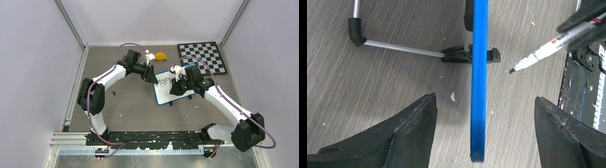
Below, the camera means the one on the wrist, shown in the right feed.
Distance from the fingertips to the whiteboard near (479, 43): 2.0 inches.
